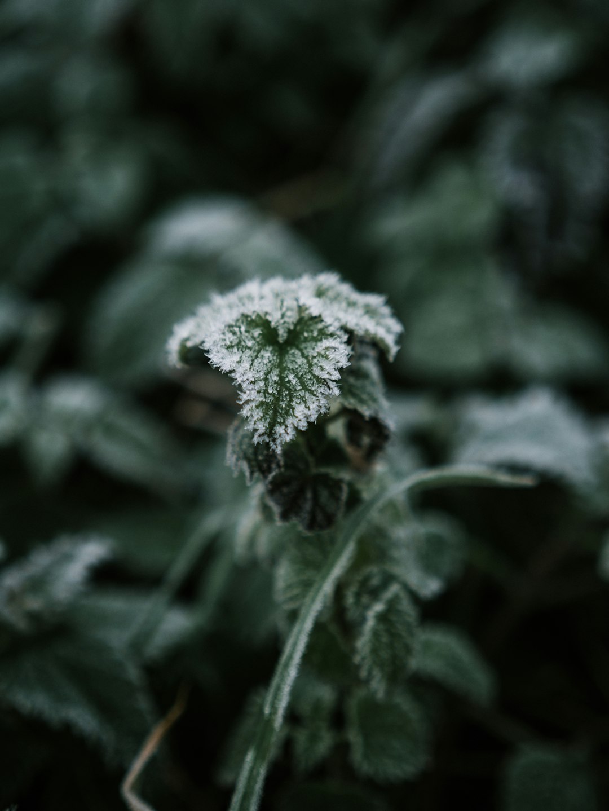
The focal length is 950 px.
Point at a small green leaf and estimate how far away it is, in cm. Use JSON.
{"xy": [100, 435], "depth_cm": 21.1}
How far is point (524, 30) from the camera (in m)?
0.263
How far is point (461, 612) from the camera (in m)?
0.199
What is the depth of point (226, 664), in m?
0.184
